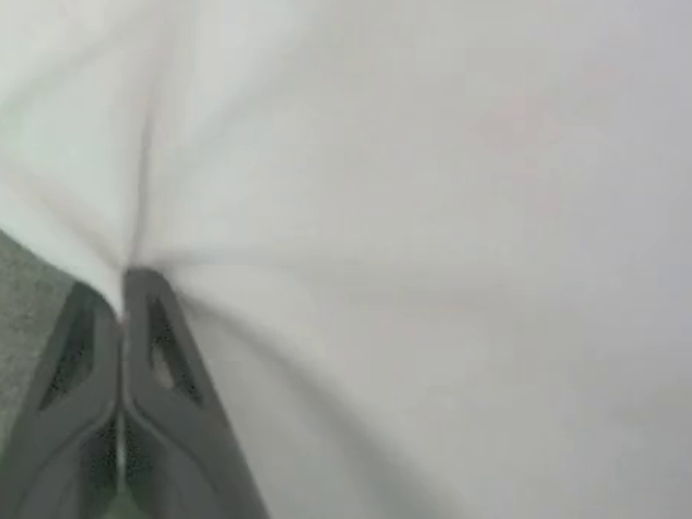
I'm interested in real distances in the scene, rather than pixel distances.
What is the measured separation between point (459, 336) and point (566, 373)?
0.016m

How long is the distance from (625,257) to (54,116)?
3.43 inches

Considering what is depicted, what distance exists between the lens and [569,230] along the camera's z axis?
122mm

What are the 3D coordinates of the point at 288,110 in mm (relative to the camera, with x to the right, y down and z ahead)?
(-9, -22, 111)

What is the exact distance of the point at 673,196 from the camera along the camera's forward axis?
128mm

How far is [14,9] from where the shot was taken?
0.099 metres

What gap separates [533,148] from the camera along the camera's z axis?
123 millimetres

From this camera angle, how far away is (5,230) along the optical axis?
93 millimetres

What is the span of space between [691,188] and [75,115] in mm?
94

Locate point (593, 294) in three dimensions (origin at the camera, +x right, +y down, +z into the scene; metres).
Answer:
(0.035, 0.005, 0.121)

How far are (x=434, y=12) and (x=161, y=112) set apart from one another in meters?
0.048

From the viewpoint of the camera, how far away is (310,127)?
4.41 inches

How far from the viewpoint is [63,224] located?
9.6 centimetres

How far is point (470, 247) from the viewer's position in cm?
11.7

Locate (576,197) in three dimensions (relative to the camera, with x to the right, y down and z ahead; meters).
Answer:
(0.034, -0.010, 0.124)

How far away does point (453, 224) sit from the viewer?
4.60 inches

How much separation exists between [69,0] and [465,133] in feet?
0.209
